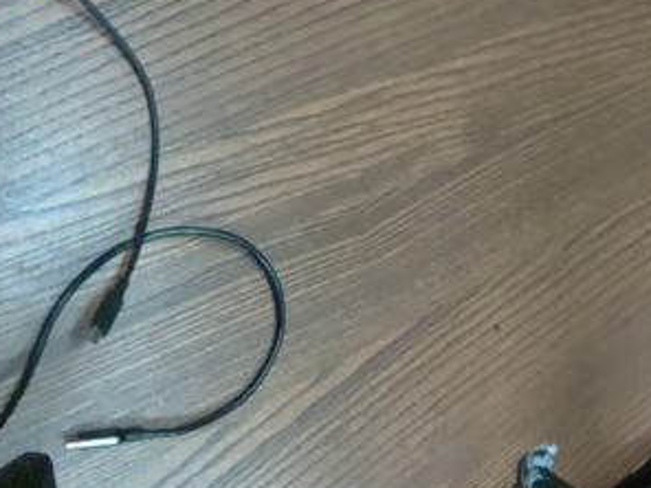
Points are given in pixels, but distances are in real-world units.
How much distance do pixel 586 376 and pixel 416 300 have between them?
0.573ft

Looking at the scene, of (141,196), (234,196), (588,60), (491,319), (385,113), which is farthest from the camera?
(588,60)

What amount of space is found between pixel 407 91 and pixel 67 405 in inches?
11.94

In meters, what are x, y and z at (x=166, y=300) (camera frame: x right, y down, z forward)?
(-0.095, 0.033, 0.420)

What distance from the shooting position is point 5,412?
373mm

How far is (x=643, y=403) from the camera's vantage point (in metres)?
0.607

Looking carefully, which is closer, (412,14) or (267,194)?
(267,194)

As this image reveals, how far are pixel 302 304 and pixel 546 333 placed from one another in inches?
8.29

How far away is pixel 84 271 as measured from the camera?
0.396 meters

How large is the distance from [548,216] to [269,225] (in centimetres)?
23.6

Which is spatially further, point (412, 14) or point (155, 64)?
point (412, 14)

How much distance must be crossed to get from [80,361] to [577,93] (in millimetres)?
427

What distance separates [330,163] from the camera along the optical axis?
47.4 centimetres

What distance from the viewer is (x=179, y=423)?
1.386 feet

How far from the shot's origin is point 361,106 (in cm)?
48.6

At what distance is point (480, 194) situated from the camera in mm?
531

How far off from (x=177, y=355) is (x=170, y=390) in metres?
0.021

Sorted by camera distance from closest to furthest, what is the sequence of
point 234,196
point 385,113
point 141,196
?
1. point 141,196
2. point 234,196
3. point 385,113

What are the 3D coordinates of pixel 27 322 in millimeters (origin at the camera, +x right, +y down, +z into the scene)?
(-163, 43, 384)

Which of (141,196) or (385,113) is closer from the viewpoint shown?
(141,196)

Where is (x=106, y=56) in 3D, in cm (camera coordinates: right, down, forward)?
(-12.7, -10.9, 40.8)

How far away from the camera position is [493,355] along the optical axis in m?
0.534

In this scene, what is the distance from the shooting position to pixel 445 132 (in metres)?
0.517
